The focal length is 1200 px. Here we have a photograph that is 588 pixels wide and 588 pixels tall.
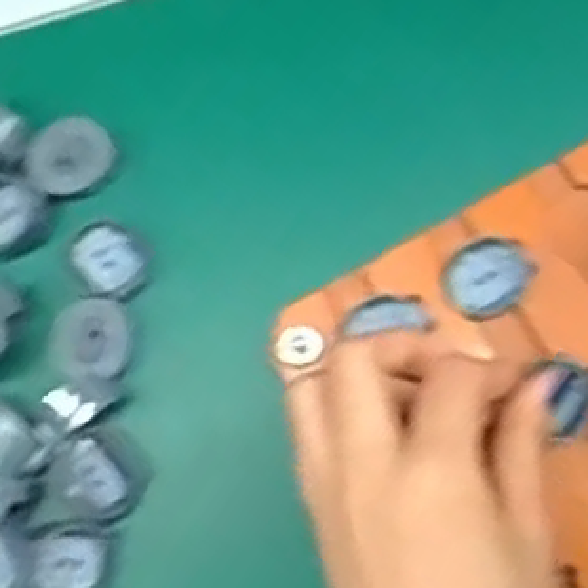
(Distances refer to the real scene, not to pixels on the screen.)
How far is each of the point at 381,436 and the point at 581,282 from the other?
102 millimetres

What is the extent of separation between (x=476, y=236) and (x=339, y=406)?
84 millimetres

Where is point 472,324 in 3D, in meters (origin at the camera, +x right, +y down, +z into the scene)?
(0.059, 0.010, 0.399)

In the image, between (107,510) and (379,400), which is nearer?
(379,400)

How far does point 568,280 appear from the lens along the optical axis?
1.325ft

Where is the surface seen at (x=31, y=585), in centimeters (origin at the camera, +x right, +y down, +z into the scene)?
(-8.1, 9.0, 38.7)

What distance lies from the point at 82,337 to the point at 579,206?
6.81 inches

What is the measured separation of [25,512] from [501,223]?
0.594 feet

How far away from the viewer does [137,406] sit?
0.412m

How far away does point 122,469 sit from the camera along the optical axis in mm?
403

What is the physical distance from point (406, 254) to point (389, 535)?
0.107 m

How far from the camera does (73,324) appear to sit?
1.321ft

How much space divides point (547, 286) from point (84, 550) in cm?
17.4

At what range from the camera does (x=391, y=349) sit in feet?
1.229

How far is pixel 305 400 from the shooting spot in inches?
14.46

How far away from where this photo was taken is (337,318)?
0.404 m

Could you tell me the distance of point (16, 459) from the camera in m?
0.390

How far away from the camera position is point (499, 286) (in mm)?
402

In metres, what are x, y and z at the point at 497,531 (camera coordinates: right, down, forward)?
(0.056, 0.065, 0.338)
